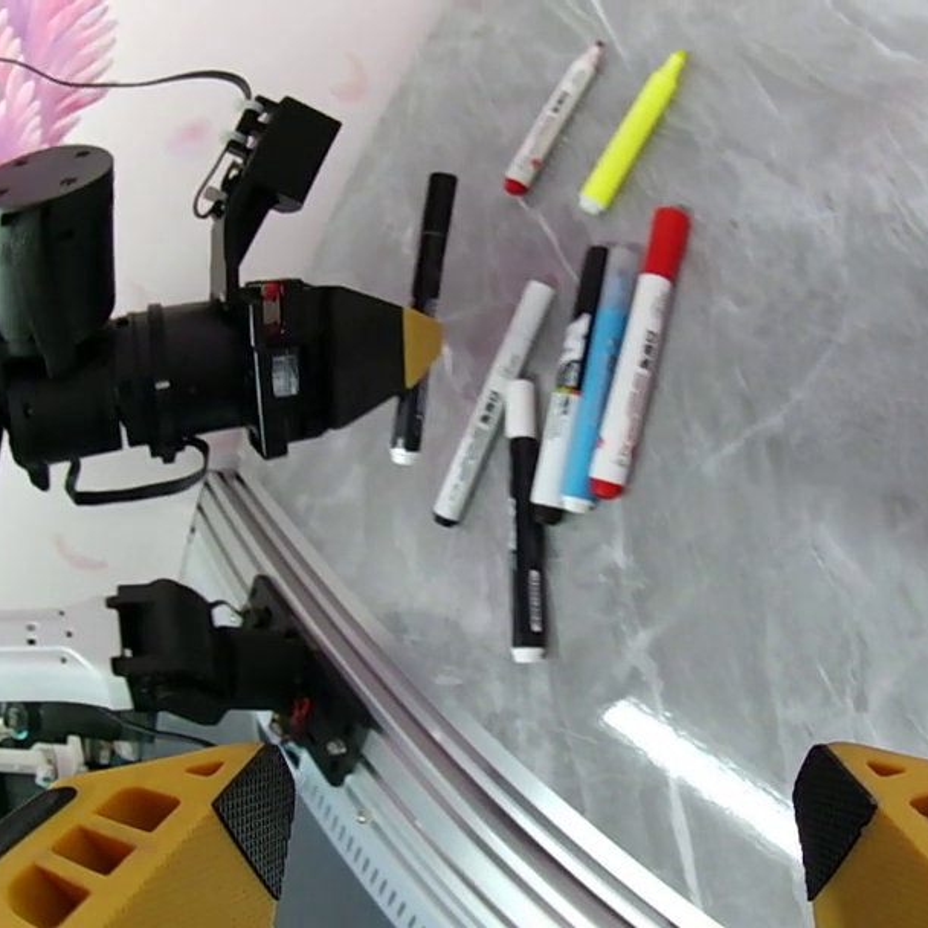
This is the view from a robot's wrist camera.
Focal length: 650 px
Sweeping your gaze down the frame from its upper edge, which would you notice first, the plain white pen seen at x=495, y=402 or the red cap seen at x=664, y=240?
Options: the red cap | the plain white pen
the red cap

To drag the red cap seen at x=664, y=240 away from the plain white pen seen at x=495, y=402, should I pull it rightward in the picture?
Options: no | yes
yes

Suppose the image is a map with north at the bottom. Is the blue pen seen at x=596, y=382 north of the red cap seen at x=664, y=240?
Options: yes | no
yes

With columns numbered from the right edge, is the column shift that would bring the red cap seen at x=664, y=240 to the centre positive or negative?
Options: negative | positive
positive

